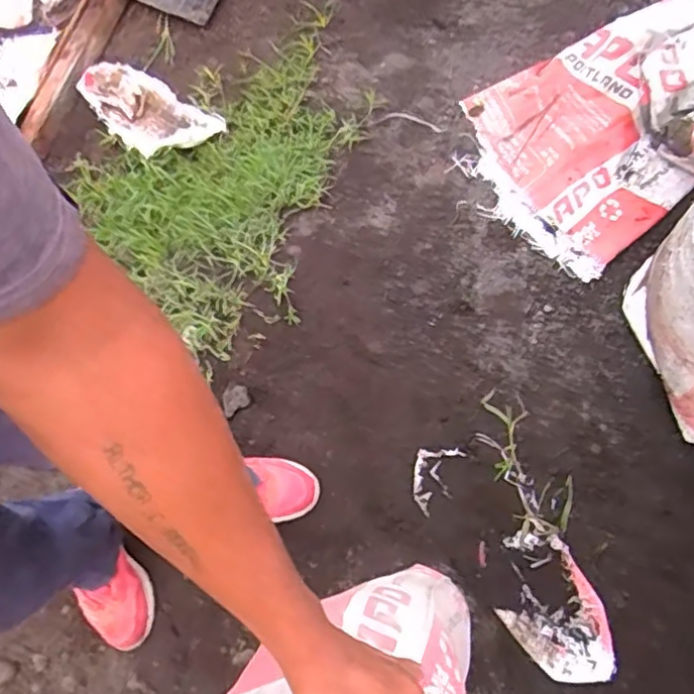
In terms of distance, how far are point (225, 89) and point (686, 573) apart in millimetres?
1242

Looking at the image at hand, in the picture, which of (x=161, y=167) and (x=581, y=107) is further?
(x=161, y=167)

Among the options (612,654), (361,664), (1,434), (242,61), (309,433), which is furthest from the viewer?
(242,61)

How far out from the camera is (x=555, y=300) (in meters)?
1.075

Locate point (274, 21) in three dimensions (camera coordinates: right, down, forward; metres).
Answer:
(-0.152, -0.707, 1.387)

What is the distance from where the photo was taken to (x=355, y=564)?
981 mm

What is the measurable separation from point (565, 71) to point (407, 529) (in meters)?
0.917

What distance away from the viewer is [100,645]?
101.8 centimetres

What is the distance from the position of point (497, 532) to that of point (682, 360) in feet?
1.222

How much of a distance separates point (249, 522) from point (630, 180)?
1032mm

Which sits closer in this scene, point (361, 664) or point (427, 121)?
point (361, 664)

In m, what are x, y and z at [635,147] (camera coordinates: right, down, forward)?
(0.540, -0.371, 1.126)

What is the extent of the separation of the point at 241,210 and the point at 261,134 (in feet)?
0.592

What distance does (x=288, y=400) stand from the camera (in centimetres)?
110.9

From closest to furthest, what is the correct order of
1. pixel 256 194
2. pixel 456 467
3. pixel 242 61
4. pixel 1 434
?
pixel 1 434
pixel 456 467
pixel 256 194
pixel 242 61

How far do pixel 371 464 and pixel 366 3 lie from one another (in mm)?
1026

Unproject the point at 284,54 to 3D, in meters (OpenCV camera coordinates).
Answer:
(-0.127, -0.619, 1.350)

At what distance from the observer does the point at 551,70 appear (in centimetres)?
120.1

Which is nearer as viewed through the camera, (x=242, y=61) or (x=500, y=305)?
(x=500, y=305)

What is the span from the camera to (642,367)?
98.0 centimetres

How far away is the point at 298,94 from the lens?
4.259 feet

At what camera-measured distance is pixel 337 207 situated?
1219 mm

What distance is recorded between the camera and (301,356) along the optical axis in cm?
112.8
